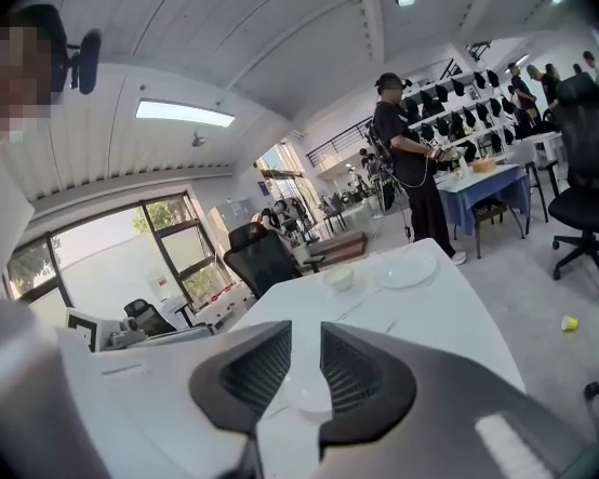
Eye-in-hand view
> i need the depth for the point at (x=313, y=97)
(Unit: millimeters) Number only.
2450
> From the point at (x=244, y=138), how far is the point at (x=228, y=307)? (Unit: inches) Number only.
126.5
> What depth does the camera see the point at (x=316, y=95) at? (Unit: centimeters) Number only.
241.5
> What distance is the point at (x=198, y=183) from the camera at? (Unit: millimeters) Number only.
2994
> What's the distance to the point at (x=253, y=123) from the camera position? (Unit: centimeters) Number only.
261.9
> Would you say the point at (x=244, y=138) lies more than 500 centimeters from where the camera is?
No
